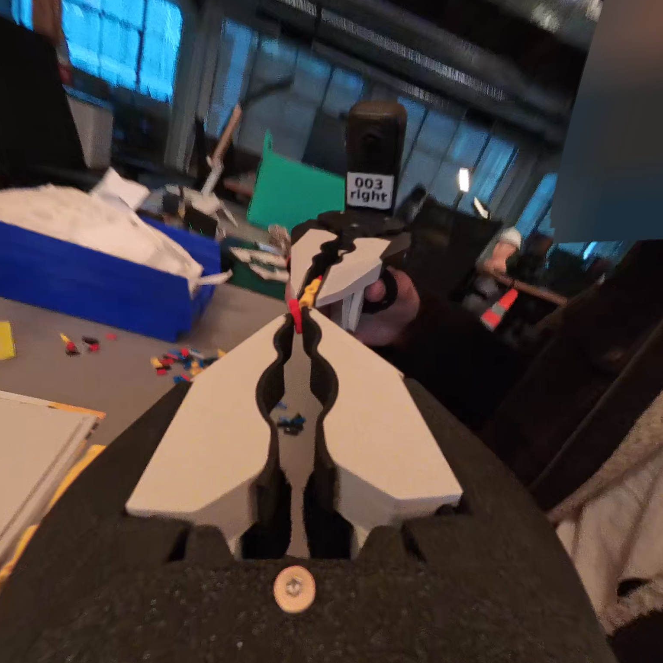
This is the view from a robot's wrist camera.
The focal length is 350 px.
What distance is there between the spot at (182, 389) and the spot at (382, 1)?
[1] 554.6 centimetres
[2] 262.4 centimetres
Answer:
1
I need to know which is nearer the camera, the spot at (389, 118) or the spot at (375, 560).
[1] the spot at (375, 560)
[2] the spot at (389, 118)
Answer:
1
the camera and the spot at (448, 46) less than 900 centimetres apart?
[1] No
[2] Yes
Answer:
2
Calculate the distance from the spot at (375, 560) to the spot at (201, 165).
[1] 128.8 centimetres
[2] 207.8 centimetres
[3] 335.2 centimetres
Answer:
3
